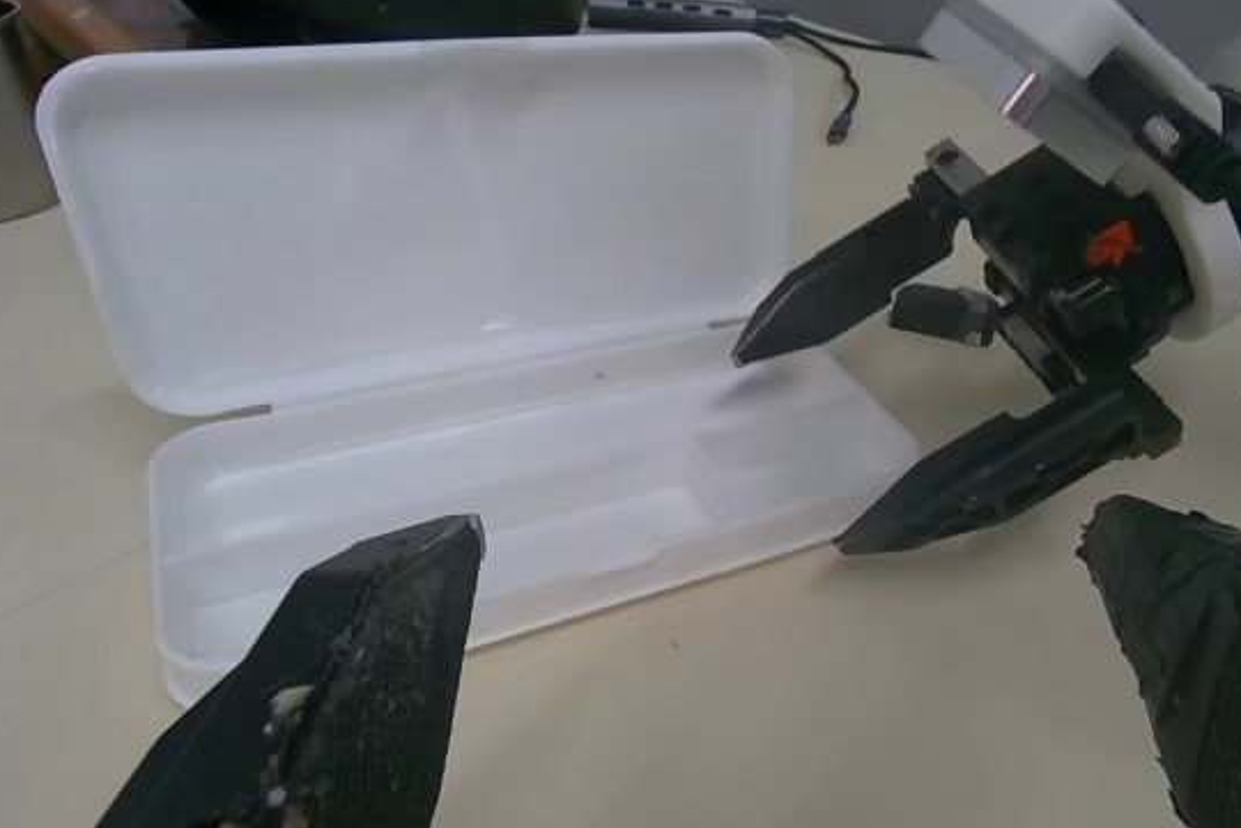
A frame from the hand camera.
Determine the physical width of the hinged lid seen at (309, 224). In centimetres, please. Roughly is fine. Approx. 9 centimeters.
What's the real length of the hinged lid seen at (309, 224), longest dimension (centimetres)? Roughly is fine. Approx. 20 centimeters.
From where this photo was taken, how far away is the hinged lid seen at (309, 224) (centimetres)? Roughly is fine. Approx. 24 centimeters.
